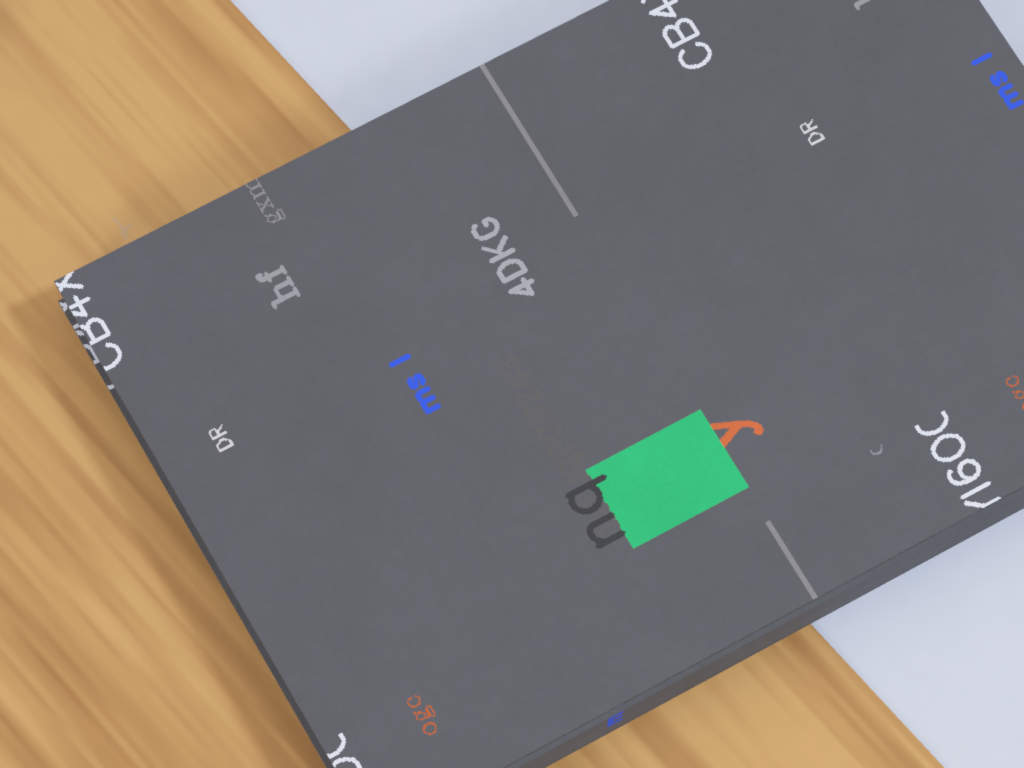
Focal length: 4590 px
what's the real distance the point at column 675, row 196 to the point at column 672, row 745
A rough figure will do.
101 mm.

what's the real distance the point at column 437, row 617 to the point at column 1010, row 185
A rough figure will do.
133 mm.

what's the real distance the point at column 574, row 342 to the point at column 132, row 329
A rough figure will do.
79 mm.

Give me the depth of the point at column 675, row 196. A rough figure will do.
830 mm.

Tell me if the point at column 672, row 745 is nearer to the camera than 2000 mm.
Yes.

Would the point at column 574, row 342 be more than 2000 mm from the camera in this shot?
No.

